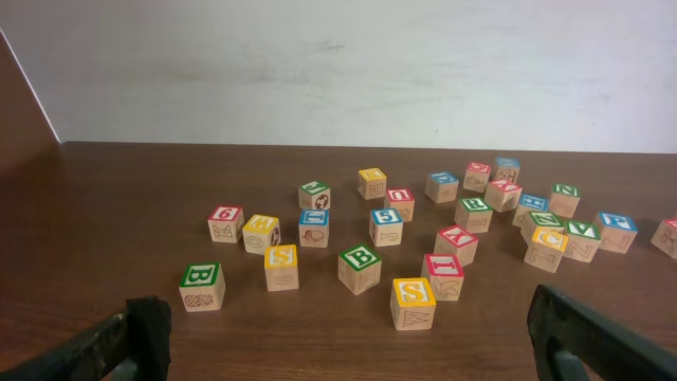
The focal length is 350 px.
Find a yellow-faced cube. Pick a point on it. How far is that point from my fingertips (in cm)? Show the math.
Where the fingertips would meet: pixel (336, 312), depth ≈ 9.5 cm
Yellow-faced cube: pixel (261, 228), depth ≈ 36.2 cm
Ahead = object depth − fingertip depth = 36.2 − 9.5 = 26.7 cm
Right of the fingertips ≈ -8.1 cm
Down from the fingertips ≈ 0.5 cm
Distance = √(ahead² + right² + down²) = √(26.7² + (-8.1)² + 0.5²) = 27.9 cm
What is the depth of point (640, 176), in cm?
53.3
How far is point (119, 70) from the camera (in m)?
0.580
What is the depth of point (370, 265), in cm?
31.3
